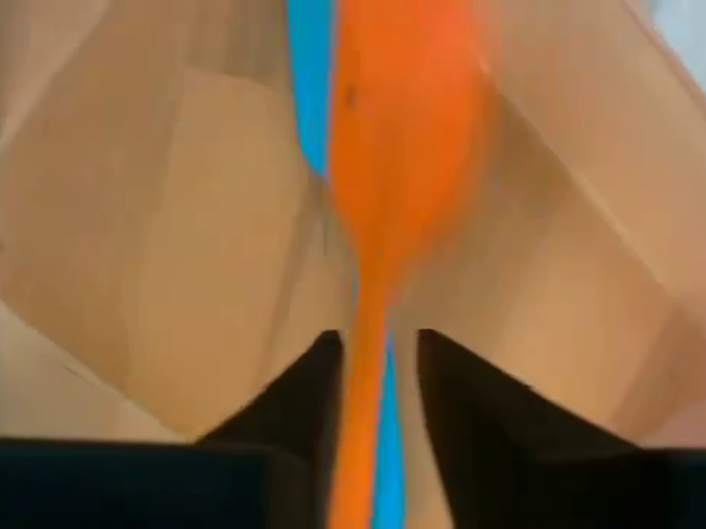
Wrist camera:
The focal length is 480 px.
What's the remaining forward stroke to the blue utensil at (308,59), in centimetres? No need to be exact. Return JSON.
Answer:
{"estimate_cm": 5}
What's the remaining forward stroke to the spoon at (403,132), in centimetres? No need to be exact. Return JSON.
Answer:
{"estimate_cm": 5}
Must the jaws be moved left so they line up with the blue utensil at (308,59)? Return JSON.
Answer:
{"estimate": true}
